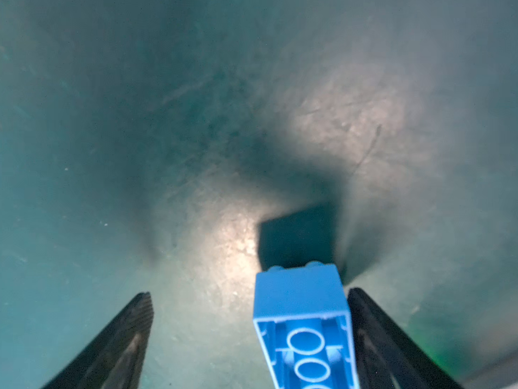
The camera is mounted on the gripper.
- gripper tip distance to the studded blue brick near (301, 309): 30 mm
